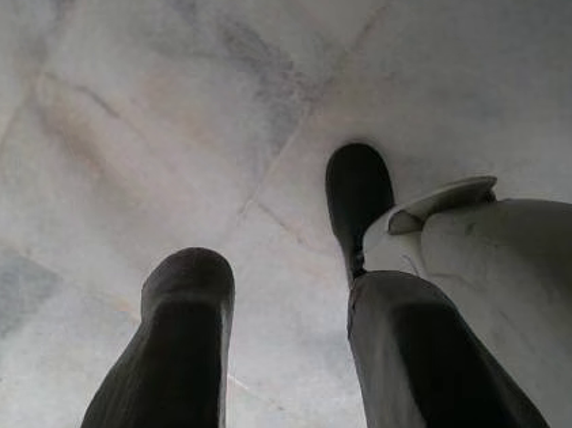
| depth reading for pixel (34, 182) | 632mm |
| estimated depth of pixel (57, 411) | 670mm |
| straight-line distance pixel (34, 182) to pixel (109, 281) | 146mm |
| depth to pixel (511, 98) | 620mm |
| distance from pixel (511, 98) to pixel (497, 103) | 15mm |
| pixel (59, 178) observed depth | 631mm |
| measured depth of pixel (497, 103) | 621mm |
